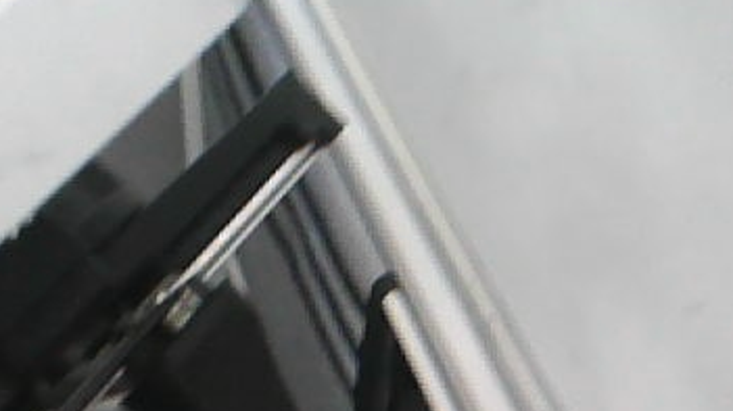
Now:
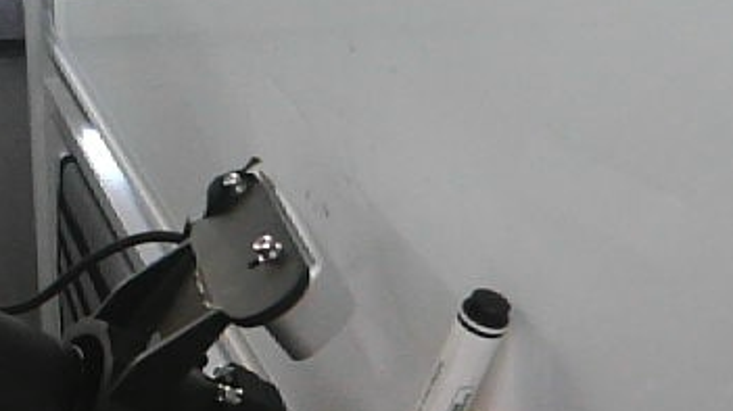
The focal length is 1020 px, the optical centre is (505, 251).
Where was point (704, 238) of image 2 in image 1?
out of view
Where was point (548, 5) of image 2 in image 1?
out of view
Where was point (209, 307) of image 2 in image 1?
moved
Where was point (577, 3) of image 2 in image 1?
out of view
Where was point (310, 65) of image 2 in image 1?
out of view
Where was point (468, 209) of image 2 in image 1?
out of view
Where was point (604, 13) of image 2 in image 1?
out of view
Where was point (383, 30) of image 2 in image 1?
out of view
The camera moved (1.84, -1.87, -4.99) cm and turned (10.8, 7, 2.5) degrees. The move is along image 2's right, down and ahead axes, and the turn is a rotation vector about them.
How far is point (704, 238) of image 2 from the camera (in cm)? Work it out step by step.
Match in image 1: out of view, so can't triangulate
Estimated depth ≈ 23.7 cm
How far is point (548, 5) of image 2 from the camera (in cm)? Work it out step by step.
Match in image 1: out of view, so can't triangulate
Estimated depth ≈ 27.4 cm
